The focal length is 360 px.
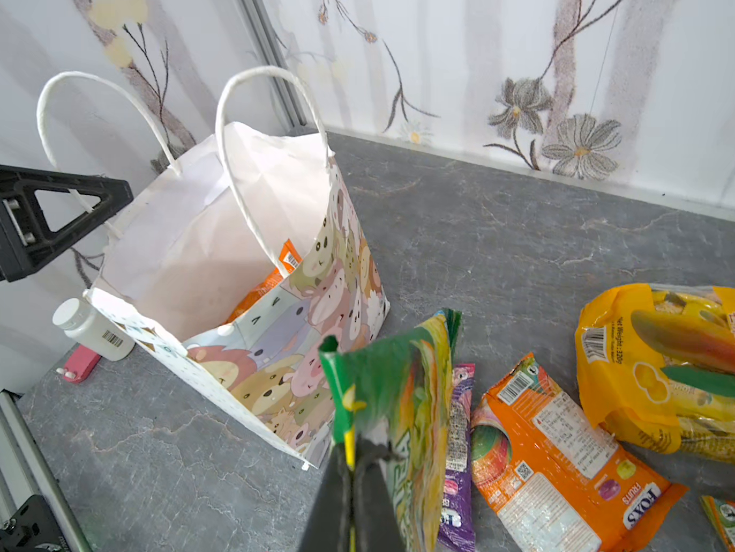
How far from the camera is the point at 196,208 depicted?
14.05 inches

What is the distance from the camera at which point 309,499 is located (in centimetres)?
39.5

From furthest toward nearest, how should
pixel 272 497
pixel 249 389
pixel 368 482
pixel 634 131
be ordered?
pixel 634 131 → pixel 272 497 → pixel 249 389 → pixel 368 482

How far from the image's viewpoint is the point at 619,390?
0.33 m

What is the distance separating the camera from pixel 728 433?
12.01 inches

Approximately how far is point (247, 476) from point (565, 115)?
61.4cm

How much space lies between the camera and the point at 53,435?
20.03 inches

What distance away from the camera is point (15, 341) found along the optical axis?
56.1 centimetres

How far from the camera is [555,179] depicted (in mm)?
566

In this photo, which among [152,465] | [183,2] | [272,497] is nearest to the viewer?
[272,497]

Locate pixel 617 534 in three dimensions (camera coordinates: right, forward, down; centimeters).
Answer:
(20.1, 31.5, 19.5)

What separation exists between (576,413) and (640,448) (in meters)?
0.07

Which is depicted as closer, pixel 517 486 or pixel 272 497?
pixel 517 486

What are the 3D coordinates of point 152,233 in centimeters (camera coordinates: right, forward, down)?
(-20.1, 32.9, -3.8)

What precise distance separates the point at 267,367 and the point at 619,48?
0.52 meters

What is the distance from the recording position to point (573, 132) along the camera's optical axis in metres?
0.54

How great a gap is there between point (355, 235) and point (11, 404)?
0.63 m

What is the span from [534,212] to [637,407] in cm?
28.3

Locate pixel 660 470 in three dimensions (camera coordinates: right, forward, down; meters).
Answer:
(0.262, 0.348, 0.163)

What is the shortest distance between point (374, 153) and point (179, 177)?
1.417 ft

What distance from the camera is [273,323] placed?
0.754 feet

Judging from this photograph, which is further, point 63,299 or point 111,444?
point 63,299
